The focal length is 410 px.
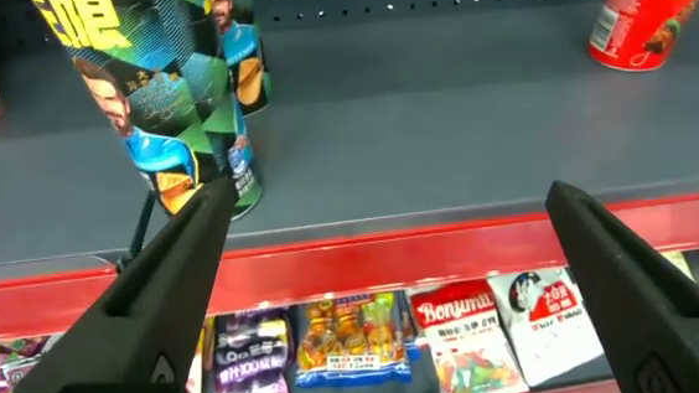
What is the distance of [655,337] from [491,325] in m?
0.543

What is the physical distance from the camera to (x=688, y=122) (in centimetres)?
30.3

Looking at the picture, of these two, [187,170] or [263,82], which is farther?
[263,82]

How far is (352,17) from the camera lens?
17.68 inches

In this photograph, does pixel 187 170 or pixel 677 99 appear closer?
pixel 187 170

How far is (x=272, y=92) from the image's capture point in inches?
14.37

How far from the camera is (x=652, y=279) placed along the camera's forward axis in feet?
0.280

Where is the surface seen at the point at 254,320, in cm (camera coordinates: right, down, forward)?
(-14.6, 19.2, 62.8)

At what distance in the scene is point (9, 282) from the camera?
0.248 metres

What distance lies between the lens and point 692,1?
1.038ft

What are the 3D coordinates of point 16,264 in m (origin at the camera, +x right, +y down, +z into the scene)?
(-0.199, 0.041, 0.248)

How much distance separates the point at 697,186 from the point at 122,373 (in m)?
0.331

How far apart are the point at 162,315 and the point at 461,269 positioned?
211 mm

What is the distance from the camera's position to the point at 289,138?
317mm

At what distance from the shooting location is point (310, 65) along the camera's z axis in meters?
0.396

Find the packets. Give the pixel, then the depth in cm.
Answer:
(464, 341), 57.1 cm

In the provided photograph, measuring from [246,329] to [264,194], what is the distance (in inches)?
16.37
